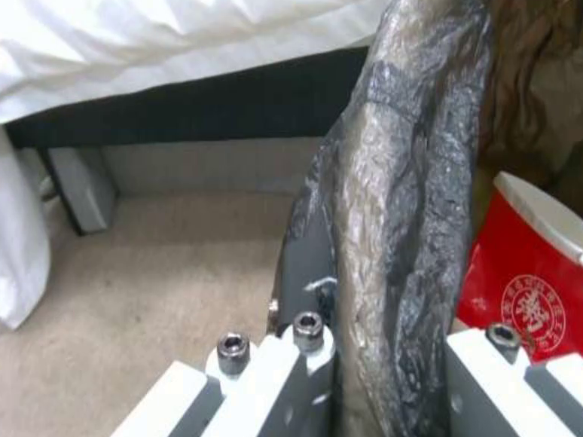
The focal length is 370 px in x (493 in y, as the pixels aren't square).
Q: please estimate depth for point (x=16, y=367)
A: Looks like 58.7 cm.
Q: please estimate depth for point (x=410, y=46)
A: Looks like 12.8 cm.
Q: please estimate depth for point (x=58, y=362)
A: Looks like 58.8 cm.
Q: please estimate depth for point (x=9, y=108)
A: Looks like 50.2 cm.
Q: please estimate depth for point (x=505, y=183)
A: Looks like 23.0 cm.
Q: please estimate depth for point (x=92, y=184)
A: Looks like 70.1 cm.
